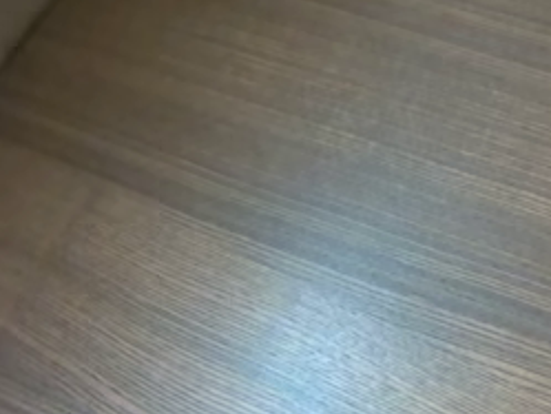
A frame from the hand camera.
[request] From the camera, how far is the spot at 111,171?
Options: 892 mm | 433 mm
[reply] 433 mm
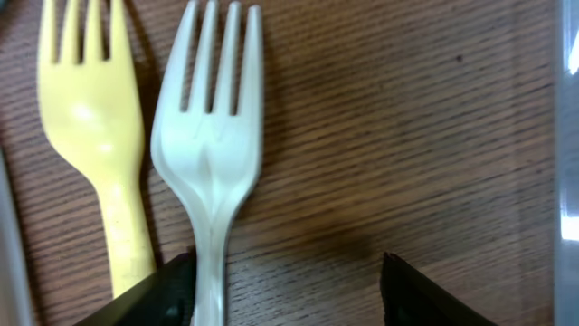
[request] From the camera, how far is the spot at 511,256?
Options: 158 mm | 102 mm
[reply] 102 mm
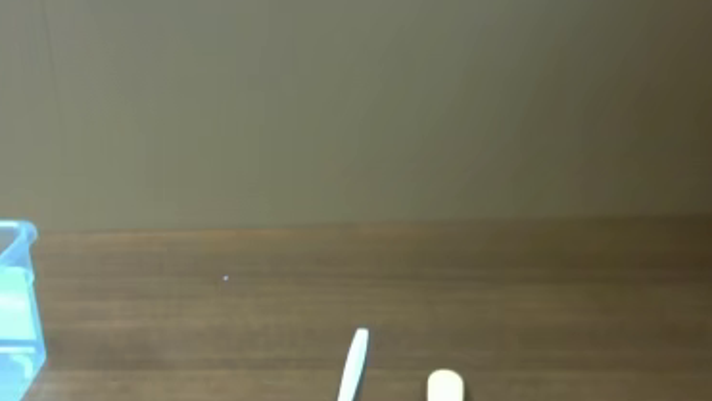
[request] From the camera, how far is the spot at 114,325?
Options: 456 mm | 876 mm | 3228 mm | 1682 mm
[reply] 456 mm
